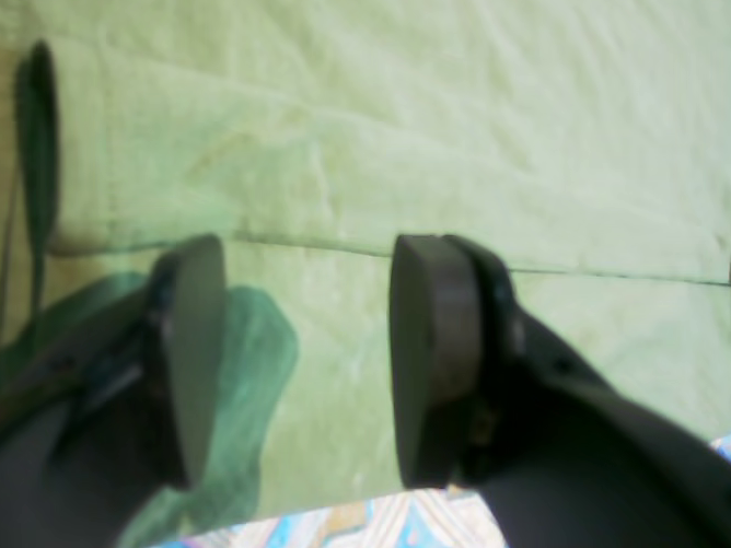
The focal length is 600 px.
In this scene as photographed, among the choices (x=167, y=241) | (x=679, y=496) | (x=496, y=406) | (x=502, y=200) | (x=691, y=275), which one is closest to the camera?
(x=679, y=496)

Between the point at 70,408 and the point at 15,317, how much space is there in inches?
2.48

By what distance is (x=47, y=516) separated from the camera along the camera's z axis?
7.0 cm

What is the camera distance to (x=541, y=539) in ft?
0.276

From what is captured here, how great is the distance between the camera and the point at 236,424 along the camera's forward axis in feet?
0.496

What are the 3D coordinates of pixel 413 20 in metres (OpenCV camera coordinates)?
(0.015, -0.084, 0.203)

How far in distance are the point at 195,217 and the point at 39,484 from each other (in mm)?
91

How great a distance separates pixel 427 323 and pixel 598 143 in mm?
202

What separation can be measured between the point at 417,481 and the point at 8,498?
0.197ft

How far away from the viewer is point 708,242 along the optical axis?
31.3 centimetres

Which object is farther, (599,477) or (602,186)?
(602,186)

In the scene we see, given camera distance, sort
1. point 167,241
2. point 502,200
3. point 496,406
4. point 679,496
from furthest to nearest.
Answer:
point 502,200
point 167,241
point 496,406
point 679,496

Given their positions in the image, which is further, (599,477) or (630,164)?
(630,164)

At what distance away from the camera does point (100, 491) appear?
82 mm

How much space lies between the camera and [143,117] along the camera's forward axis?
14.0 cm

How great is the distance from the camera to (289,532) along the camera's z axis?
0.529ft

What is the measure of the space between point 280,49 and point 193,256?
0.092 m

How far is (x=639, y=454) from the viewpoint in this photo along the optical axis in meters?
0.067

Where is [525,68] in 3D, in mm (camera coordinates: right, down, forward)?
(61, -78, 238)

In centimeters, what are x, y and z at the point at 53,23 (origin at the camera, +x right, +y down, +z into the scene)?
(-7.1, -5.7, 13.4)

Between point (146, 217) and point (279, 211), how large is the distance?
0.122 feet

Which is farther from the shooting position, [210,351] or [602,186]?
[602,186]

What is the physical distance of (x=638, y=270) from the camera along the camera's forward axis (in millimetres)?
271
